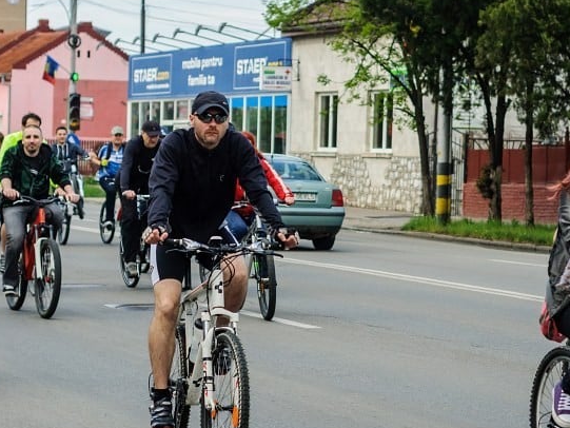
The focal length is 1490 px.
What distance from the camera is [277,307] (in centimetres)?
1497

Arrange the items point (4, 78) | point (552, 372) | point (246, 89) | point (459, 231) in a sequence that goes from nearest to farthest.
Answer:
point (552, 372), point (459, 231), point (246, 89), point (4, 78)

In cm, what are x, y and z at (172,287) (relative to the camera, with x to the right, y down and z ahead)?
(-55, 36, 737)

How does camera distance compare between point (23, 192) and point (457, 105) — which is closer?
point (23, 192)

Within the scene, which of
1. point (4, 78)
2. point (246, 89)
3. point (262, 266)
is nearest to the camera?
point (262, 266)

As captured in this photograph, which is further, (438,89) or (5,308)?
(438,89)

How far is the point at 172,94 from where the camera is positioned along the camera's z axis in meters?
55.1

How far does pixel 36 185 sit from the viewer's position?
14.3 m

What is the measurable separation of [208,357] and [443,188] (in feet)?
80.0

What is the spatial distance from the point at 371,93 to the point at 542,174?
5.07 m

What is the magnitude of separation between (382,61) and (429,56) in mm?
2576

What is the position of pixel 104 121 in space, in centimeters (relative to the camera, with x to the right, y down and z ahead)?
(-949, -486, 7948)

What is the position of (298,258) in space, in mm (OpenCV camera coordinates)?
(199, 650, 21716)

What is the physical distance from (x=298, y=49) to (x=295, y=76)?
83 cm

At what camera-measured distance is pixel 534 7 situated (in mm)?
26896

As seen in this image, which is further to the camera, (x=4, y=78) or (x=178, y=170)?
(x=4, y=78)

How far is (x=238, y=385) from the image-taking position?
664 centimetres

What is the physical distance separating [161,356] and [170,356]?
51 millimetres

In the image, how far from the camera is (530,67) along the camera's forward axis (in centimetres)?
2747

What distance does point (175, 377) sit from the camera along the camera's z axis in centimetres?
755

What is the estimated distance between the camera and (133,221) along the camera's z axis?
1623 cm

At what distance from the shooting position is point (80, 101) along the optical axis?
45.9 meters

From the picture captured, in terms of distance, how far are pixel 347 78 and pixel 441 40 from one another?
38.4ft
